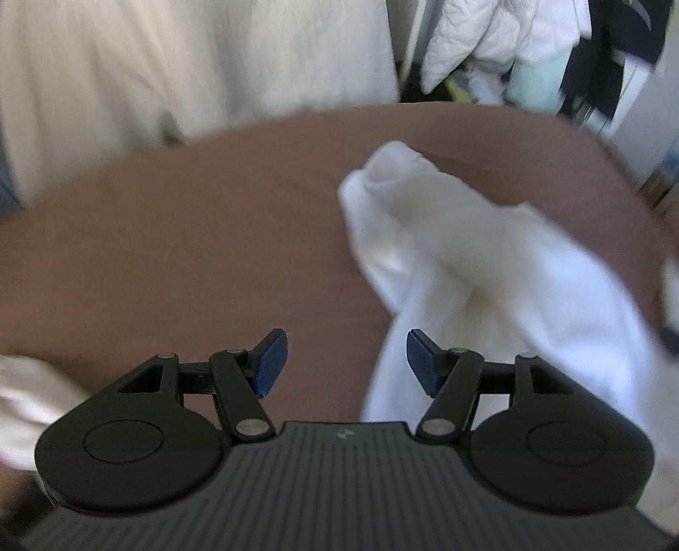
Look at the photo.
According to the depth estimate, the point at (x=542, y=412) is 6.0 cm from the camera.
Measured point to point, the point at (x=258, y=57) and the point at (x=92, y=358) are 50.0 cm apart.
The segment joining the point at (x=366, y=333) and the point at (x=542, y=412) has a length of 18.3 cm.
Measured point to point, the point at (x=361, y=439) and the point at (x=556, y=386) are 6.1 cm apart.
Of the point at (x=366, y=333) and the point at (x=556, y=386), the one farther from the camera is the point at (x=366, y=333).
